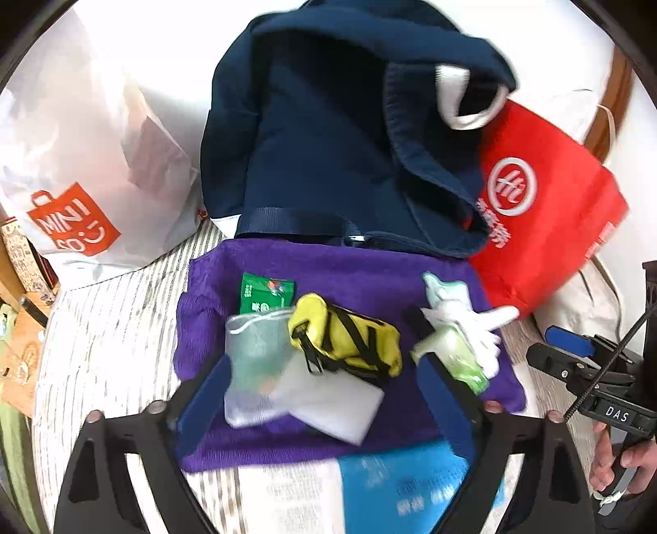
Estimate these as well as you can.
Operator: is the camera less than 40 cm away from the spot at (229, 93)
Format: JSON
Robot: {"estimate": true}
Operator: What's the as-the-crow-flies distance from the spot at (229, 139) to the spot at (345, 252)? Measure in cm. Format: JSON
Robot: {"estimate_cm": 19.0}
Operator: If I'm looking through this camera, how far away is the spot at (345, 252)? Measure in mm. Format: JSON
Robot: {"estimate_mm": 281}
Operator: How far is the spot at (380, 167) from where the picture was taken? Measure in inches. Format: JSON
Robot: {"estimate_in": 11.7}
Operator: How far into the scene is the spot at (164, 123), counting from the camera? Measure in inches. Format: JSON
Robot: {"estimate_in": 9.6}
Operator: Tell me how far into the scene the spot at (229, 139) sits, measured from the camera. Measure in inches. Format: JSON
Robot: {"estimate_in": 9.4}
